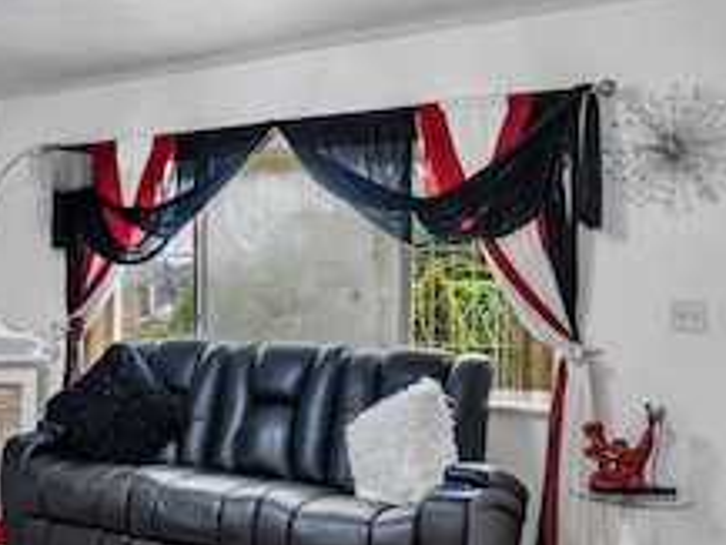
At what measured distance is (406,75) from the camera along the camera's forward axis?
457 centimetres

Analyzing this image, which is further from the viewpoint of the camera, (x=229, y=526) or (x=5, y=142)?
(x=5, y=142)

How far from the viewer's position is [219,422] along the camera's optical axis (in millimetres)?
4228

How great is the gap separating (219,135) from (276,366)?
134cm

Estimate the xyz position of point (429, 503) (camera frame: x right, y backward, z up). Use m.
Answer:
(0.19, -3.35, -0.78)

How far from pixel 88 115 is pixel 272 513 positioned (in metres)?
2.86

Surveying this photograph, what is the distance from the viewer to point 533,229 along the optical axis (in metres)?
4.28

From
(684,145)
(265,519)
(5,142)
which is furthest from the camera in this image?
(5,142)

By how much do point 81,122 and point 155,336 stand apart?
1.35 meters

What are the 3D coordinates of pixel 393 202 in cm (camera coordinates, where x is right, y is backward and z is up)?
(10, -451, 33)

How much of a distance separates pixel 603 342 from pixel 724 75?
1.15 metres

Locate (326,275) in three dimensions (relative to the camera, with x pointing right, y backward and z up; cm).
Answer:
(-22, -481, -2)

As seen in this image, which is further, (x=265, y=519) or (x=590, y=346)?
(x=590, y=346)

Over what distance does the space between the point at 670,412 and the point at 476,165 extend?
4.16 ft

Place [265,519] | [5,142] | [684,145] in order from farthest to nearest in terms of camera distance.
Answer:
[5,142] > [684,145] > [265,519]

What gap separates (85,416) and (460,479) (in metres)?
1.65

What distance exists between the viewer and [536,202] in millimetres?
4258

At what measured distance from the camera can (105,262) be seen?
515cm

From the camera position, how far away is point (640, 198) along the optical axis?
4202 mm

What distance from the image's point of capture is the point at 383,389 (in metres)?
4.05

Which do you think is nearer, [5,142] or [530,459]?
[530,459]

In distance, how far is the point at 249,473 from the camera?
4.08 metres

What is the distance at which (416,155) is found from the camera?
451 cm
